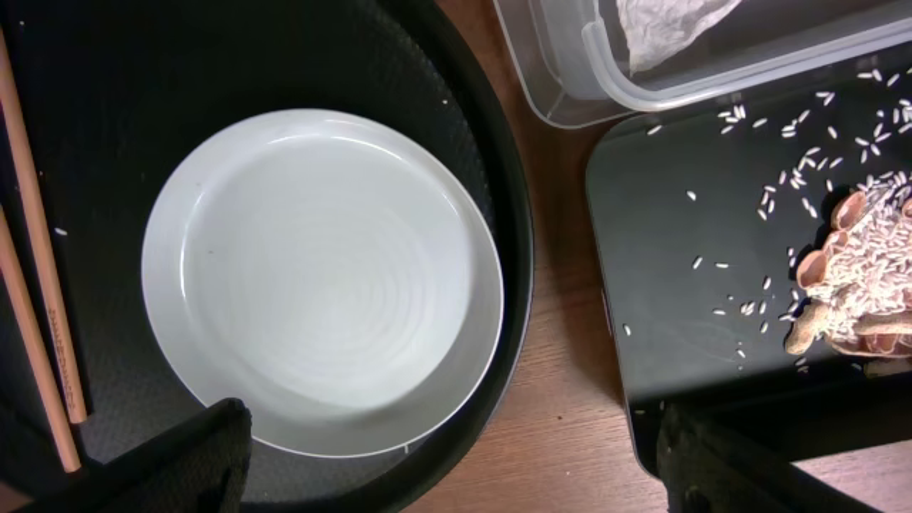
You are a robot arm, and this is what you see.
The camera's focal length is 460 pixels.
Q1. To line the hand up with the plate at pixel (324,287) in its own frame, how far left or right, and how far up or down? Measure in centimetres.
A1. To center the plate at pixel (324,287) on the tool axis, the gripper moves 7.1 centimetres to the left and 5.0 centimetres down.

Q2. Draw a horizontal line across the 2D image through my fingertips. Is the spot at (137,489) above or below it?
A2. The spot at (137,489) appears below the fingertips in the 2D image.

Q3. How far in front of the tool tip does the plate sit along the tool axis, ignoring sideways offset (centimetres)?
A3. The approach depth from the fingertips to the plate is about 15.2 centimetres.

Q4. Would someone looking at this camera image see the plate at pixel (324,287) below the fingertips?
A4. No.

